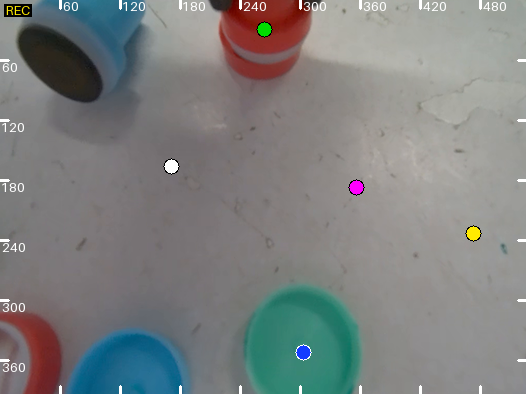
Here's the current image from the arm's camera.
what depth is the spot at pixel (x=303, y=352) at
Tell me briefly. It's 3.3 in away.
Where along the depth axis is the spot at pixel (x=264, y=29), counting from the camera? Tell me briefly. Somewhere near 3.5 in.
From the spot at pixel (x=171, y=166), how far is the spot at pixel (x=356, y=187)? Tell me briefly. Around 2.1 in.
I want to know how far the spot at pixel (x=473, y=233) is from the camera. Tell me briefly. Roughly 3.7 in.
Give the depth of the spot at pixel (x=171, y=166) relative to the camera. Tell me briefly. Estimated at 4.1 in.
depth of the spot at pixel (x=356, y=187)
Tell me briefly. Depth: 3.9 in.
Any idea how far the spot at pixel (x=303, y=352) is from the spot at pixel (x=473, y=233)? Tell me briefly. About 2.1 in, straight-line.
